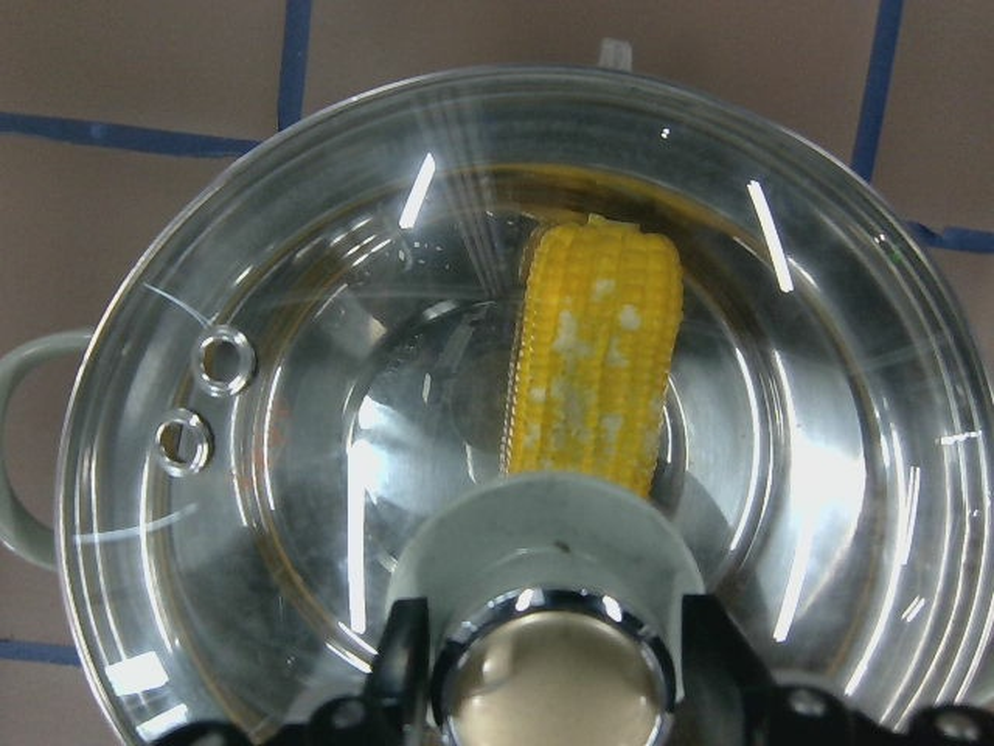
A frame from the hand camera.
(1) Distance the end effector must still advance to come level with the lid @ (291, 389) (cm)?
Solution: About 9.3 cm
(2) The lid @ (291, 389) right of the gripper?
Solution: Nope
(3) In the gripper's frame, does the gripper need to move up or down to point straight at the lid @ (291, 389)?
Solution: Up
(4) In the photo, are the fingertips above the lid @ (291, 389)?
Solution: Nope
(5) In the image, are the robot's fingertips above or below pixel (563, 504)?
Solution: Below
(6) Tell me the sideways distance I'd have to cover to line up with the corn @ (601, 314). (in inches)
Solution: Right by 0.7 in
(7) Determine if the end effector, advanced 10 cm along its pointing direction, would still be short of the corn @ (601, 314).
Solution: Nope
